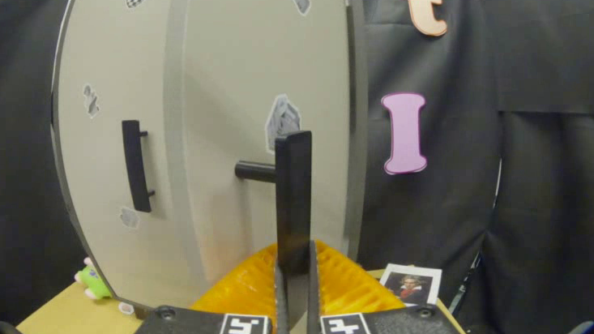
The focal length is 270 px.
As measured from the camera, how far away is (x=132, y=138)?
29.9 cm

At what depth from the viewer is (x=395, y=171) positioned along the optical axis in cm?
88.8

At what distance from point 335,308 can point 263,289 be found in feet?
0.102

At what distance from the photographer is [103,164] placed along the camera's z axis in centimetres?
34.5

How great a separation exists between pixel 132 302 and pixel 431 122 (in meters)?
1.120

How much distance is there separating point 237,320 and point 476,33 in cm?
123.9

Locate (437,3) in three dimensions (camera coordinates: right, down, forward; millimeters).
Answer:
(582, -732, 743)

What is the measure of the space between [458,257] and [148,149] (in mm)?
1292

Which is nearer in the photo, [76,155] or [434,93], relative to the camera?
[76,155]

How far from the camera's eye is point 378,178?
2.982 feet

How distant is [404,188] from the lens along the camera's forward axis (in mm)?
920

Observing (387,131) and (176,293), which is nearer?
(176,293)

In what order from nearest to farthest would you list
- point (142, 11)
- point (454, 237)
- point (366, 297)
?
point (366, 297) → point (142, 11) → point (454, 237)

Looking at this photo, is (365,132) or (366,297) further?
(365,132)

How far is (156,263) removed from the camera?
0.396 meters

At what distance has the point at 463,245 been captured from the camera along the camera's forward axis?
980 mm

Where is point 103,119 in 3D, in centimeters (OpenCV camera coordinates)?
(-31.0, -7.7, 32.6)

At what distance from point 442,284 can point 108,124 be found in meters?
1.468

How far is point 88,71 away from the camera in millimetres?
305

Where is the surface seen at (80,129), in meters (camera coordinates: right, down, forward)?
(-0.372, -0.062, 0.329)

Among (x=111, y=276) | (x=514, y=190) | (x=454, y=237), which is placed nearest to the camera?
(x=111, y=276)

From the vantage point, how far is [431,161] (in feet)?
2.934

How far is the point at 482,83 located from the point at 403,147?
479mm
